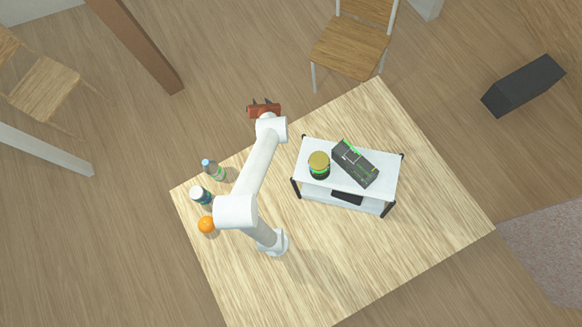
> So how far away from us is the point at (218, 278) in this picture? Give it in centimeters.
152
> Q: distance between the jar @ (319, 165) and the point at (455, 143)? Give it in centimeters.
172
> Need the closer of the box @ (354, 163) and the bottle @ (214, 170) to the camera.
box
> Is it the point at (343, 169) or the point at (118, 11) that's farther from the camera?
point at (118, 11)
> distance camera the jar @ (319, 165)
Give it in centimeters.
116
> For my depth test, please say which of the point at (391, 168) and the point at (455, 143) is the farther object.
point at (455, 143)
